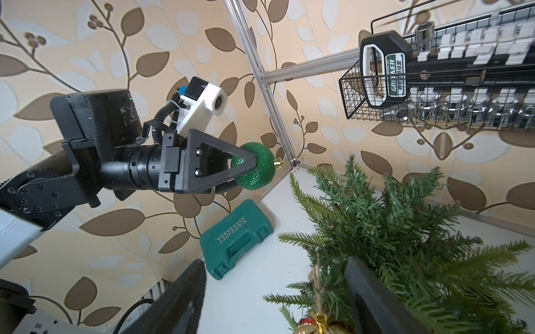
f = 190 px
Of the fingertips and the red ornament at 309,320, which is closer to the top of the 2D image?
the fingertips
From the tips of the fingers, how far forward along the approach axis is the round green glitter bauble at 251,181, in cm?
12.4
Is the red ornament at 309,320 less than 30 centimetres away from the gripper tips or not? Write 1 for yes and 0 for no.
1
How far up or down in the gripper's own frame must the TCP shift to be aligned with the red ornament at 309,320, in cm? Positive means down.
+12.5
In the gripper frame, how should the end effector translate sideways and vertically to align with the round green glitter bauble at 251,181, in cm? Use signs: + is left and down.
[+2.5, +2.7]
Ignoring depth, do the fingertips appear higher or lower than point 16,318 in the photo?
higher
